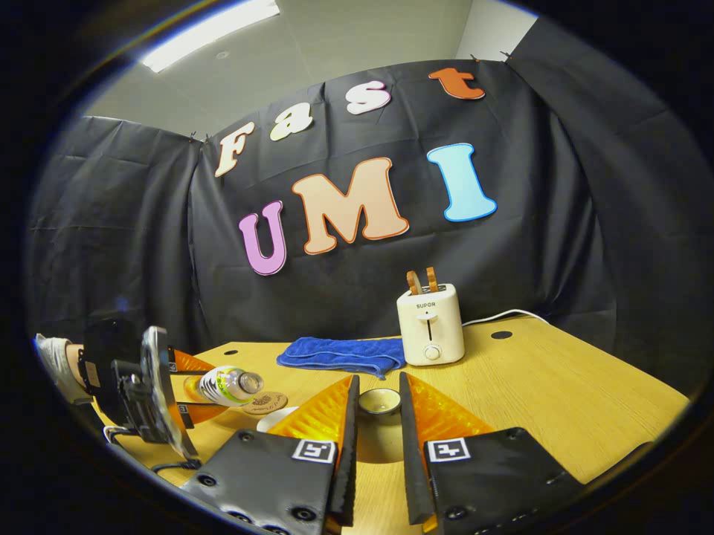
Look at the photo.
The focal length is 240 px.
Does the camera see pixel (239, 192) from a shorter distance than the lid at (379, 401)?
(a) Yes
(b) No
(b) No
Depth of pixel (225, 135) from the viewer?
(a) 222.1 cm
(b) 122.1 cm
(b) 122.1 cm
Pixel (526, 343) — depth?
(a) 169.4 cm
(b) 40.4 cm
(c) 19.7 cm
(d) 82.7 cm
(b) 40.4 cm
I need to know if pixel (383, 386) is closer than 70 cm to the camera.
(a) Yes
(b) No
(a) Yes
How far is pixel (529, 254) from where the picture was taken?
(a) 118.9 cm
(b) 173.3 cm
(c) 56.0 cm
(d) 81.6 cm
(c) 56.0 cm
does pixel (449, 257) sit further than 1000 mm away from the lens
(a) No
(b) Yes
(a) No
